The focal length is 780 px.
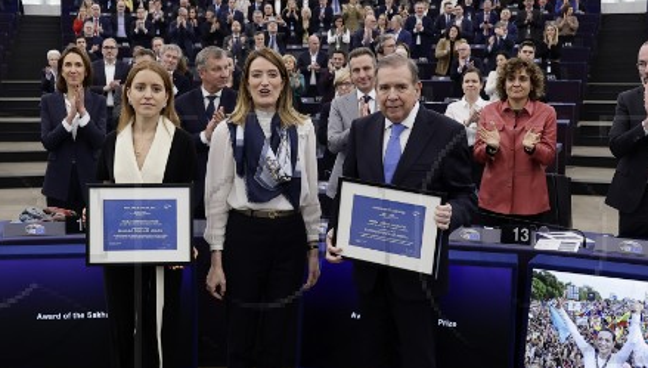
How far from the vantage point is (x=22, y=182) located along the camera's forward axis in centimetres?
870

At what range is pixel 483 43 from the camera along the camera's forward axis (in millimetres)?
13001

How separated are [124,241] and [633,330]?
203 cm

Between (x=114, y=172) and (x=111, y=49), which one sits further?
(x=111, y=49)

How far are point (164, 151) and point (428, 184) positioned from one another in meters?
0.98

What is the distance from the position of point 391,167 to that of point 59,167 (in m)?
2.31

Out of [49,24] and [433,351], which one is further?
[49,24]

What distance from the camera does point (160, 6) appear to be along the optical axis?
1298 centimetres

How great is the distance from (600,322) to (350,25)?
1050 centimetres

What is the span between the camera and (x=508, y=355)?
3.41 meters

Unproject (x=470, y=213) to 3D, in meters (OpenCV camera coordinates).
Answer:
(0.50, 0.10, 2.75)

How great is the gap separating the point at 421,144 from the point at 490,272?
0.88 meters

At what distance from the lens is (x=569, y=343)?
332 centimetres

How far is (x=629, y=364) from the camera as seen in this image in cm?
324

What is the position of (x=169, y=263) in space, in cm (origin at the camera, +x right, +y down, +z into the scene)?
(-56, 29, 275)

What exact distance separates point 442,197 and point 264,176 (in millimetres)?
630

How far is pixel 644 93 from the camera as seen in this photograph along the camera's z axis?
3799mm

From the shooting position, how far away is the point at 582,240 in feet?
11.7

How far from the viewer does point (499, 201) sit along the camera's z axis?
13.7 ft

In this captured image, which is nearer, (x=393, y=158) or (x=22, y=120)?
(x=393, y=158)

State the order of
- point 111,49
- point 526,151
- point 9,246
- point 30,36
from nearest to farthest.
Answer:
point 9,246 → point 526,151 → point 111,49 → point 30,36

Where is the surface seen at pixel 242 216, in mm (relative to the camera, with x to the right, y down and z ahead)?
(-303, 120, 2879)

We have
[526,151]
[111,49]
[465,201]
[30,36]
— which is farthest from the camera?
[30,36]
